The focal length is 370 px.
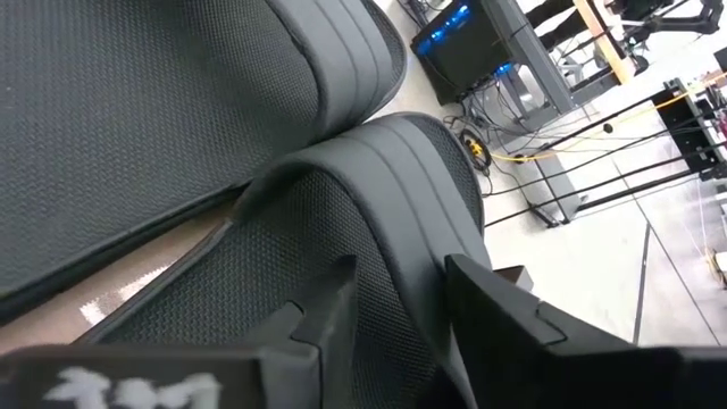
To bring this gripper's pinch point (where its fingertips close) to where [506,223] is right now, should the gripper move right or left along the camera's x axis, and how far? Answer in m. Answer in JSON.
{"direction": "right", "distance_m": 0.831}

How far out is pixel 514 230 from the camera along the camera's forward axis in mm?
2223

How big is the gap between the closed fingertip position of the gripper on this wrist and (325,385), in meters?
0.051

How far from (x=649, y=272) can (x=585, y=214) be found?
1274 mm

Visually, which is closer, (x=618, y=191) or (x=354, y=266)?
(x=354, y=266)

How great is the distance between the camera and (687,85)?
6.132 ft

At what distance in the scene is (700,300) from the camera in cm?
370.9

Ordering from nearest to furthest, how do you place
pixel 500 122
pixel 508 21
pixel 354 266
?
pixel 354 266
pixel 508 21
pixel 500 122

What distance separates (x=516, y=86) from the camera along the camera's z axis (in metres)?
2.266

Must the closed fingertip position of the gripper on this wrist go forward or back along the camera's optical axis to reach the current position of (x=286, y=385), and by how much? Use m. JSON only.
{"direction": "back", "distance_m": 0.066}

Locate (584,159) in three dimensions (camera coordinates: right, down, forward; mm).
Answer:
(1488, -318, 2477)

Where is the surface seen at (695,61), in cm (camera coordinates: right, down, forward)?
(177.2, -77.6, 195.4)

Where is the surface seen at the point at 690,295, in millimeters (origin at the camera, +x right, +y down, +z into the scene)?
(3309, 912, 3705)

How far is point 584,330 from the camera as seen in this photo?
61 millimetres

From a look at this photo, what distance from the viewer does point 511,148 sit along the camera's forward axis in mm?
2516

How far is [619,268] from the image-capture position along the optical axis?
298.7cm

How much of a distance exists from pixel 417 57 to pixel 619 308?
2.357 metres

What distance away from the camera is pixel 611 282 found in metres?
2.805

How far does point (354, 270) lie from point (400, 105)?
6.554 ft

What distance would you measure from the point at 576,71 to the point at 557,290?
4.646 ft

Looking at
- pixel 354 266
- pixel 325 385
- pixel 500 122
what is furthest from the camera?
pixel 500 122

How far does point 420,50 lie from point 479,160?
2.530 ft

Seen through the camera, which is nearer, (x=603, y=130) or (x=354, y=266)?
(x=354, y=266)

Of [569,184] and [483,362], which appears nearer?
[483,362]

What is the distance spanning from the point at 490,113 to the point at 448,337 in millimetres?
2552

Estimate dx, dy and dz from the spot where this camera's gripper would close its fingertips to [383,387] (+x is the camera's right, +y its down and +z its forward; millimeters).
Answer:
(-5, 42, 13)

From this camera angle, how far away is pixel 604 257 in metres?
2.878
